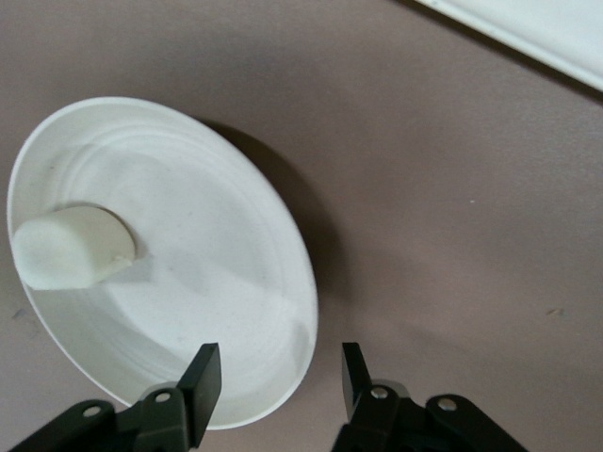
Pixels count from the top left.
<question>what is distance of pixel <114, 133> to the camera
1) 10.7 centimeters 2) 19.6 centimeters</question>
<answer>2</answer>
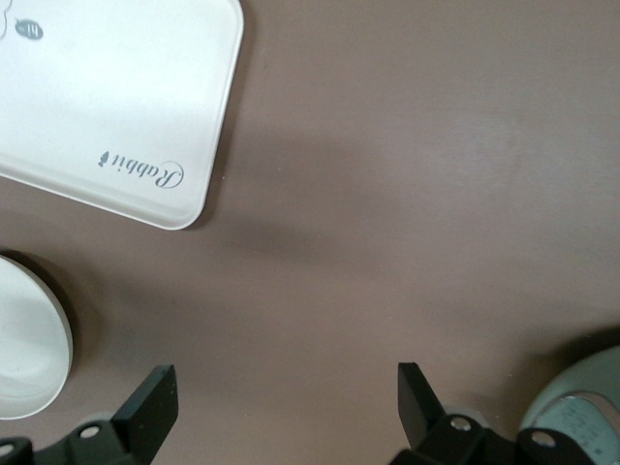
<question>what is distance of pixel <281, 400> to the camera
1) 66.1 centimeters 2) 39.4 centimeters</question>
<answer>2</answer>
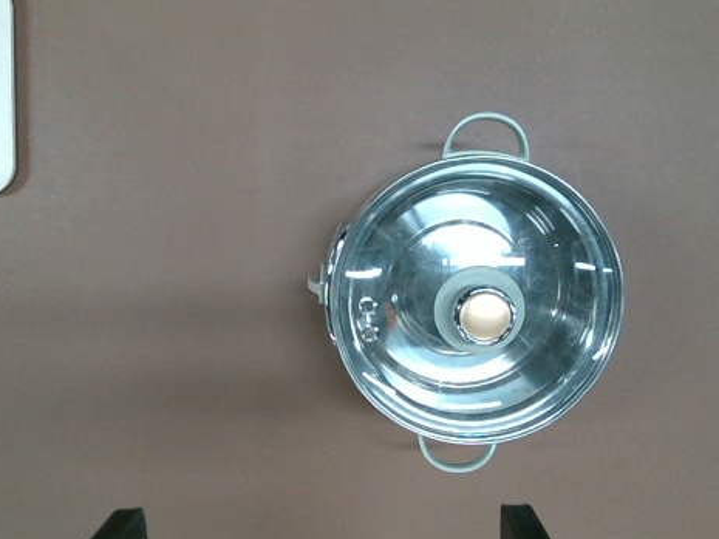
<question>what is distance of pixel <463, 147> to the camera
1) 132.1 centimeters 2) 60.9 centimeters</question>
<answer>2</answer>
